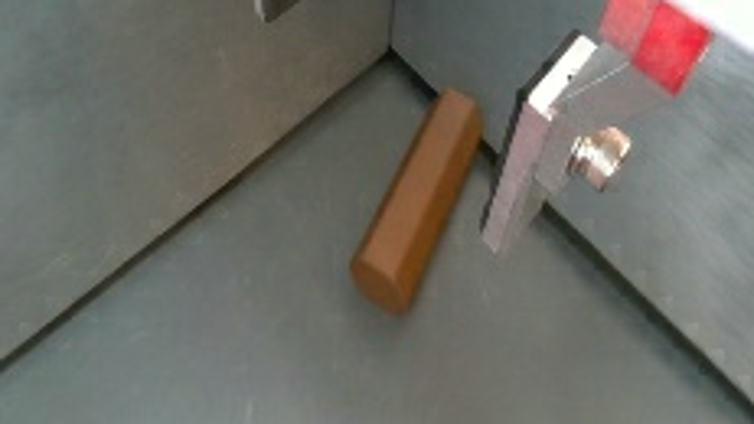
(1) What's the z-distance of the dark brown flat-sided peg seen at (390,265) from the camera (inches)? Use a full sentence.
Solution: Seen from the camera, the dark brown flat-sided peg seen at (390,265) lies at a depth of 9.5 in.
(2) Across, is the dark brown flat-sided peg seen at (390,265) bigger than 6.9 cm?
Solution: no
